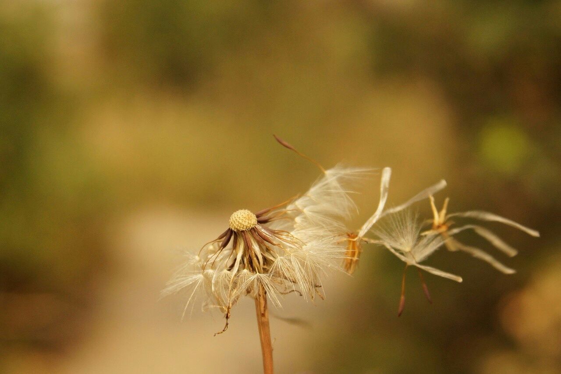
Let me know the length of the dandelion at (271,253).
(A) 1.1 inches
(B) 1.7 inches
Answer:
B
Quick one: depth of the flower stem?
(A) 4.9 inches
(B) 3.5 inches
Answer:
A
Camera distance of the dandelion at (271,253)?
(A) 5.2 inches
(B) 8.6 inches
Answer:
A
